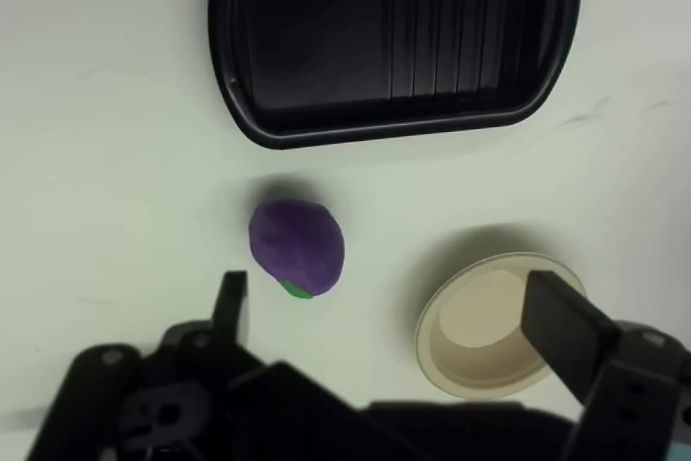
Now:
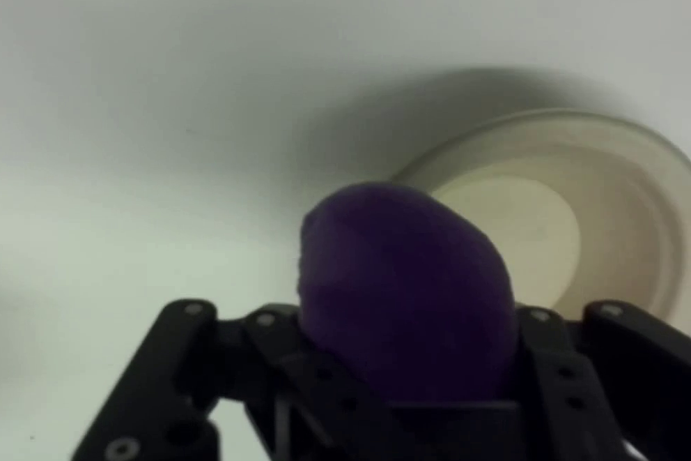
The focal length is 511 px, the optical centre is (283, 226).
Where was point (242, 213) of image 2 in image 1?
[365, 303]
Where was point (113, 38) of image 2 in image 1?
hidden
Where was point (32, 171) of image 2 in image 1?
[270, 300]
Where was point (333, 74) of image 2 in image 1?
[405, 241]
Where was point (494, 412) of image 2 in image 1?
on the gripper
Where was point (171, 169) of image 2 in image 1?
[333, 289]
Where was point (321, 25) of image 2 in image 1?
[398, 223]
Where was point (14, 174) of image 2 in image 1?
[262, 302]
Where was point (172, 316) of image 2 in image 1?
on the gripper
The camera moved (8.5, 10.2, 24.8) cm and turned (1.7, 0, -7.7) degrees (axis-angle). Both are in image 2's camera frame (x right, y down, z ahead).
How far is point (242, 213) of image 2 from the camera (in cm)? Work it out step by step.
In image 1: (365, 303)
Lens distortion: small
With the camera's turn undone = (365, 303) rotated by (-1.7, 0, 7.7) degrees = (353, 329)
Shift in y = 329 - 213 = 116 px
Pixels from centre = 329 - 226 = 103 px
Depth = (focal length · move down - pixels from centre · move ahead) / shift = (511 · 10.2 - 103 · 24.8) / 116 = (5212.2 - 2554.4) / 116 = 2657.8 / 116 = 22.9 cm
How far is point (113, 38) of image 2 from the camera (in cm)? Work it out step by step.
In image 1: hidden, so can't triangulate
Depth by eye ≈ 19.7 cm
